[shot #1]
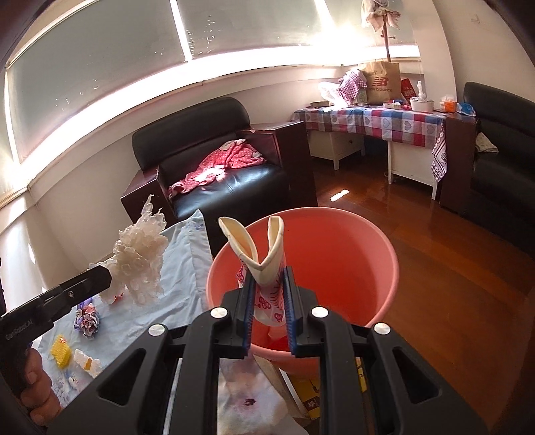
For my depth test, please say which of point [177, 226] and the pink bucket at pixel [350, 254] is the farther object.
Point [177, 226].

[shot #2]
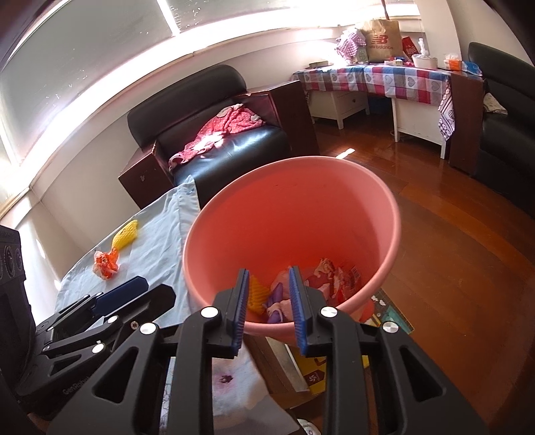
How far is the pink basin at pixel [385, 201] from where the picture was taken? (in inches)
About 6.9 in.

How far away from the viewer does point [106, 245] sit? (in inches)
About 15.1 in.

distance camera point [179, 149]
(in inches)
About 43.1 in.

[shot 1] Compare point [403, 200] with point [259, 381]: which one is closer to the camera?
Point [259, 381].

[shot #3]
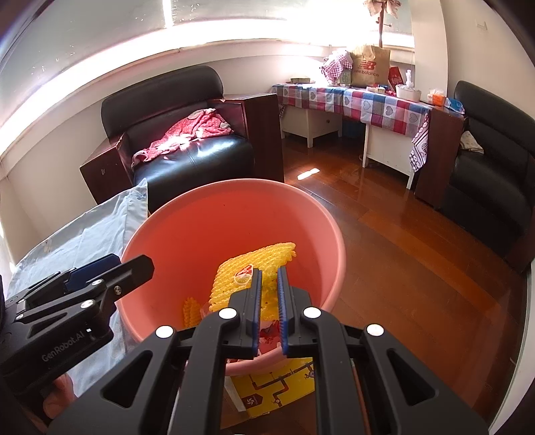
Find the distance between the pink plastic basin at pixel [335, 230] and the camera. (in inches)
About 6.9 in.

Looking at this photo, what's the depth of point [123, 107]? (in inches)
About 33.8 in.

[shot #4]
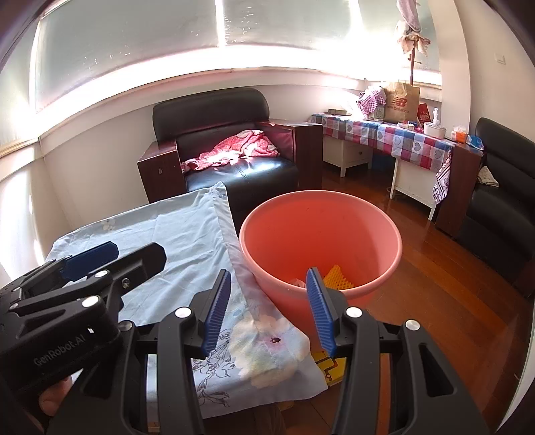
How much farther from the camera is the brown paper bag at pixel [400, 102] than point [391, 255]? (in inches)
About 37.4 in.

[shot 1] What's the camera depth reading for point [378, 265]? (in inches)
About 9.2 in.

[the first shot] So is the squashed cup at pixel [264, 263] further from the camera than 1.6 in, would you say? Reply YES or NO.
YES.

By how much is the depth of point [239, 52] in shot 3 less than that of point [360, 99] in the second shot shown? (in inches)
12.0 in.

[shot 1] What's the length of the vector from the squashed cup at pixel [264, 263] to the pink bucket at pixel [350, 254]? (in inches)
About 9.1 in.

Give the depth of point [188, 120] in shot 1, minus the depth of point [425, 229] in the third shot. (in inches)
13.9 in.

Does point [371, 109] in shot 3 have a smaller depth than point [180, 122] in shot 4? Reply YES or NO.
YES.

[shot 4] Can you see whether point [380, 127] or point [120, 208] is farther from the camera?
Point [120, 208].

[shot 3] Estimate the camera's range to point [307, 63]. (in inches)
About 50.7 in.

